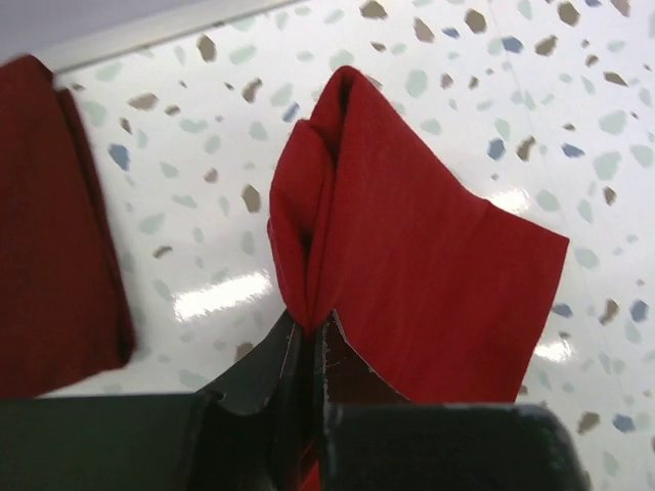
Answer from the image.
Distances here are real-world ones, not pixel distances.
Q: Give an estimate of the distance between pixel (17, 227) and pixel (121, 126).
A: 10.0 centimetres.
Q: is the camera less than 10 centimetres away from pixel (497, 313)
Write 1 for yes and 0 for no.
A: 0
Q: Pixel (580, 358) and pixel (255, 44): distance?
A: 33.4 centimetres.
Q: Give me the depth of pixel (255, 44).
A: 29.9 centimetres.
